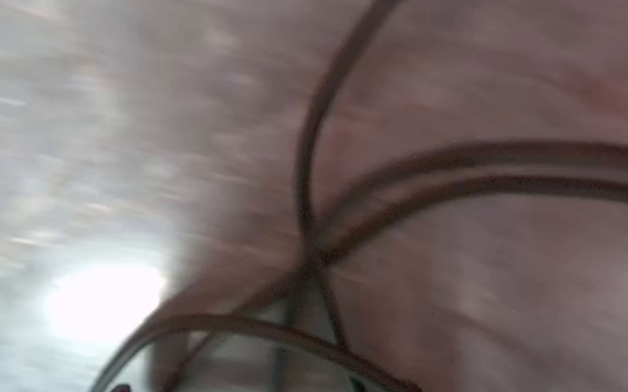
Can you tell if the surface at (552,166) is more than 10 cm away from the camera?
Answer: no
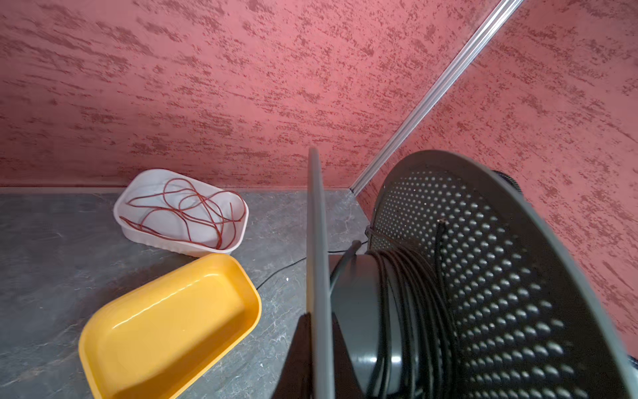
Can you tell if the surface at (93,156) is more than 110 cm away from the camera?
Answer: no
